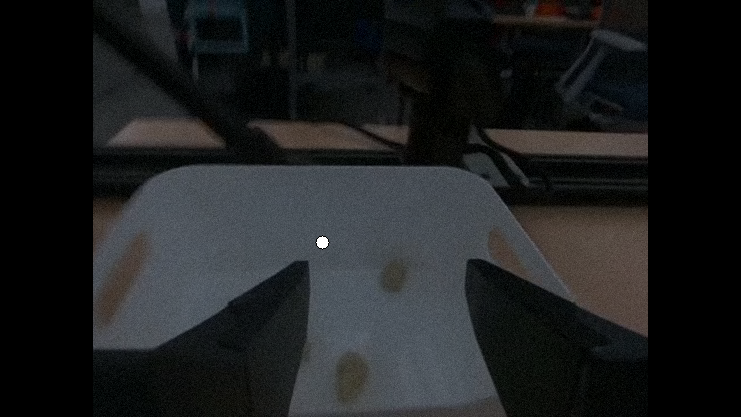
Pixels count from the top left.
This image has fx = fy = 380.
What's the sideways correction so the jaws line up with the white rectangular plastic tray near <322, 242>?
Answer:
2.9 centimetres to the left.
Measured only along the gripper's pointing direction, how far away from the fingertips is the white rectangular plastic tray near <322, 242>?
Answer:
13.3 centimetres.
